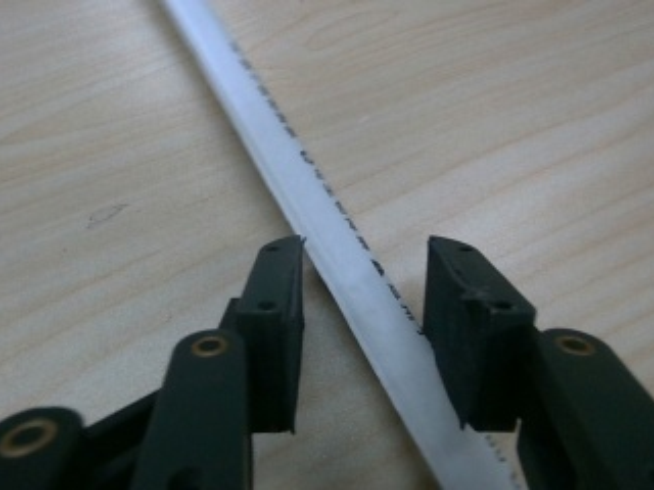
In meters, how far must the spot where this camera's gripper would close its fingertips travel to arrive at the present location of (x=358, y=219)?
0.018

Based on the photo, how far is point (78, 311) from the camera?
11.2cm

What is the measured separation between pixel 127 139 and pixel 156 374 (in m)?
0.071

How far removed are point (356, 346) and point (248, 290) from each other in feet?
0.123

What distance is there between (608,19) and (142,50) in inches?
6.44

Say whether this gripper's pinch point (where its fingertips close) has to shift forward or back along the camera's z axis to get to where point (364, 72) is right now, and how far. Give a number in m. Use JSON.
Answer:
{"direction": "forward", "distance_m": 0.032}

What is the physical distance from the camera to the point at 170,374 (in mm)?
62

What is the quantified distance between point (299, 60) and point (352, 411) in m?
0.110

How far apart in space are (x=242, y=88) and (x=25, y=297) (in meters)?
0.083

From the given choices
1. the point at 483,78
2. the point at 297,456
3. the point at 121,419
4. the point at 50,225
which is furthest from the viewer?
the point at 483,78

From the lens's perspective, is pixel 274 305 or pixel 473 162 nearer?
pixel 274 305

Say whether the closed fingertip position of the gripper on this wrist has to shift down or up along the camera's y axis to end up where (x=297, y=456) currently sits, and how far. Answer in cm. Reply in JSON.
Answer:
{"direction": "down", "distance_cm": 4.0}

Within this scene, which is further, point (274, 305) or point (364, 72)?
point (364, 72)

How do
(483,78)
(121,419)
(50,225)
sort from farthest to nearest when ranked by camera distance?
(483,78), (50,225), (121,419)

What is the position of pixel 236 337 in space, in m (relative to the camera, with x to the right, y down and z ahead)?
(-0.014, 0.014, 0.069)

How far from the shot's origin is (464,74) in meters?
0.145

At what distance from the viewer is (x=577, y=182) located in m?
0.129

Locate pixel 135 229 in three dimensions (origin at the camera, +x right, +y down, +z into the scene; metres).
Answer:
(-0.052, -0.004, 0.121)

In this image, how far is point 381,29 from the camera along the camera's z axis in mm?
153

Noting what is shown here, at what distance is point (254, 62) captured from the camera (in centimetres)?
14.6

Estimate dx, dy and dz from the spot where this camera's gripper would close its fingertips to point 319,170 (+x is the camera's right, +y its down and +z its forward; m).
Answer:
(-0.013, -0.029, 0.016)

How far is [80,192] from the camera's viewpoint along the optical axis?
0.125 m

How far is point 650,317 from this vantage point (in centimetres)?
11.3

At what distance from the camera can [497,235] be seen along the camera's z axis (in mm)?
122

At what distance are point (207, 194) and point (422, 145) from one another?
0.065 metres

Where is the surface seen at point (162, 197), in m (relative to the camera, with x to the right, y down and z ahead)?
(-0.046, -0.014, 0.125)

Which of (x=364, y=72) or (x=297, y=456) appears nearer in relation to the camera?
(x=297, y=456)
